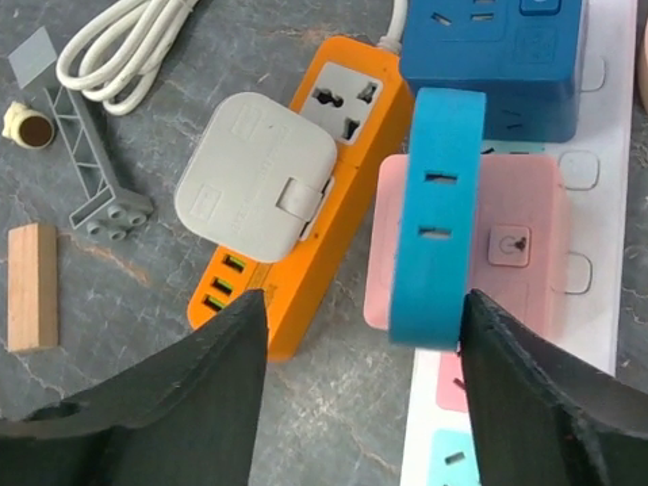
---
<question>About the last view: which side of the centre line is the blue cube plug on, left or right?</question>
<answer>right</answer>
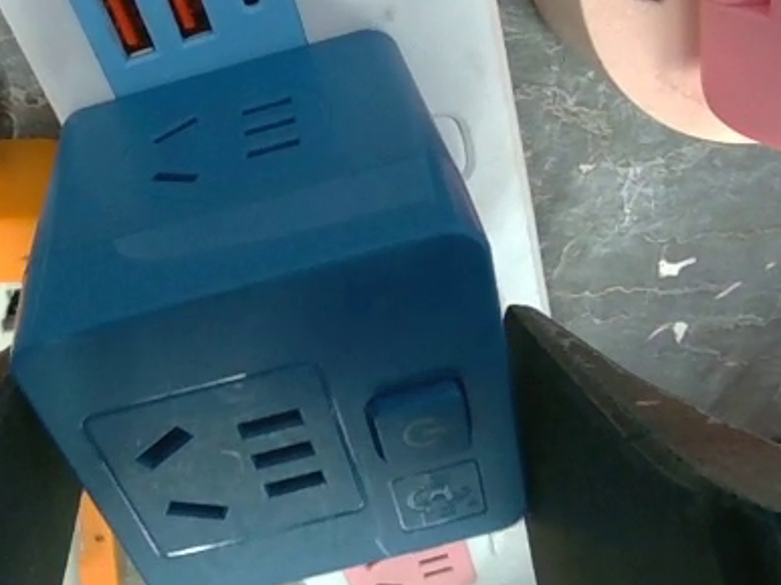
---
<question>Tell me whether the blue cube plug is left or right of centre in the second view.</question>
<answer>left</answer>
